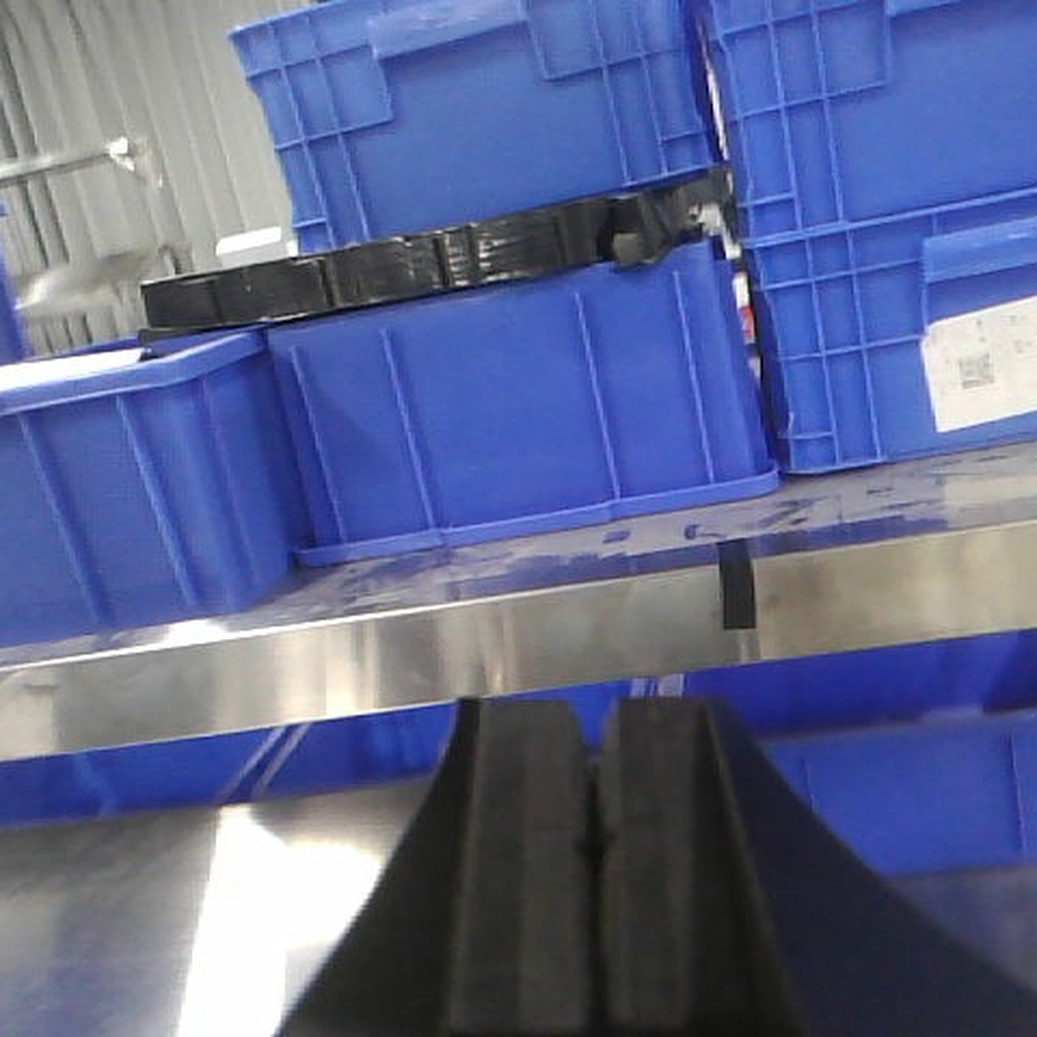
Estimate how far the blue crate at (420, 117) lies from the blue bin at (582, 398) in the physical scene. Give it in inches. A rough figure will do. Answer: 9 inches or so.
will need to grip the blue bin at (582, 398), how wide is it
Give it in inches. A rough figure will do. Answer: About 6 inches across.
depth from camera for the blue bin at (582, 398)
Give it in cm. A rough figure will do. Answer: Estimated at 70 centimetres.
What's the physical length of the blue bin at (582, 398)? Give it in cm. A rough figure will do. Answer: close to 31 centimetres
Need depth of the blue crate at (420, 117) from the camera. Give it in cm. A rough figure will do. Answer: I'd say 74 centimetres.
